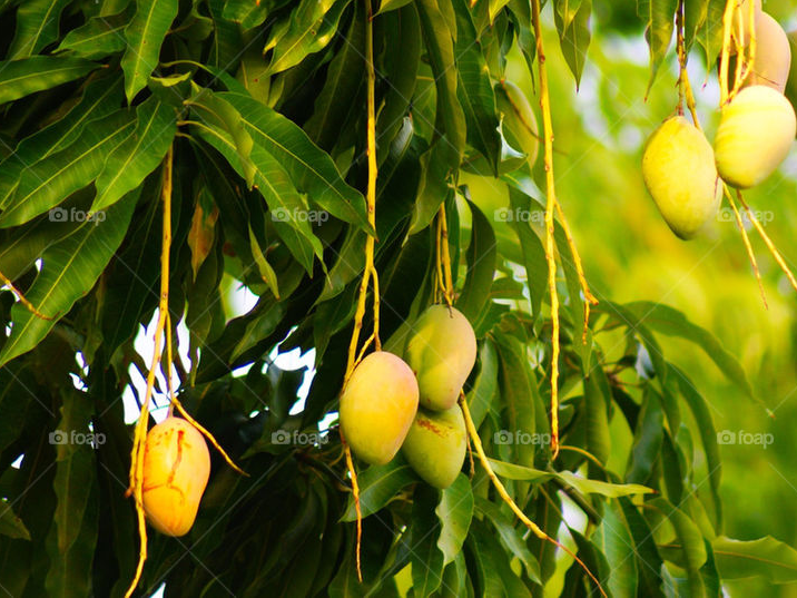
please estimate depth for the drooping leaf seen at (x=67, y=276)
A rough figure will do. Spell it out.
one hundred sixty-six centimetres
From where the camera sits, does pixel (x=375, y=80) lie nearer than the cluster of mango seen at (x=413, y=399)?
no
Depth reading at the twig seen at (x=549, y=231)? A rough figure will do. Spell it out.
one hundred fifty-one centimetres
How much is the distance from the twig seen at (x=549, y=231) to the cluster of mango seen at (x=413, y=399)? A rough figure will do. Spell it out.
eighteen centimetres
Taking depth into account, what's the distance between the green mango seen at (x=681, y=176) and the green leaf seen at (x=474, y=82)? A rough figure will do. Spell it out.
forty centimetres
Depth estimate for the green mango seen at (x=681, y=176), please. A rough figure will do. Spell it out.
one hundred forty-four centimetres
